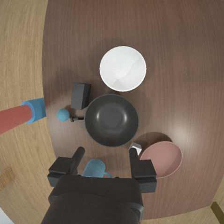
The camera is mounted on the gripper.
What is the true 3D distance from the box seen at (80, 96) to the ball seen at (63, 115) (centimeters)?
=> 10.0 centimeters
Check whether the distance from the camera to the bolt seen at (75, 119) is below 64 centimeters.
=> Yes
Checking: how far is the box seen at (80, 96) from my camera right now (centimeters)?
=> 32.9 centimeters
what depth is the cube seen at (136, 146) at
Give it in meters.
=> 0.389 meters
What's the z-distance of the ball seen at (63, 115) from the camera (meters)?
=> 0.379 meters
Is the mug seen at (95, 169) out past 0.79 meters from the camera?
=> No
